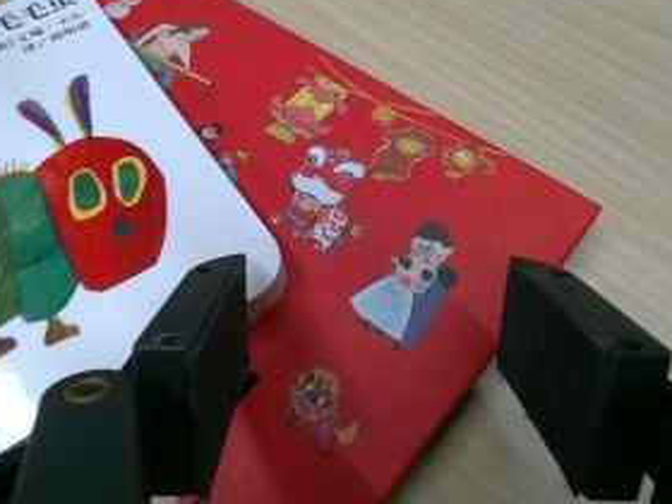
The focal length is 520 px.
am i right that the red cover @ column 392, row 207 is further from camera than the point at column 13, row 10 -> no
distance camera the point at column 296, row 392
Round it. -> I'd estimate 11 centimeters.
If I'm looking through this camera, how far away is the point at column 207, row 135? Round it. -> I'd estimate 14 centimeters.
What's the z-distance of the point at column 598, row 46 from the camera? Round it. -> About 16 centimeters.
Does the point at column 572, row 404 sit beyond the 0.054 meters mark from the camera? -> yes
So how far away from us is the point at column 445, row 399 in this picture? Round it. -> I'd say 11 centimeters.
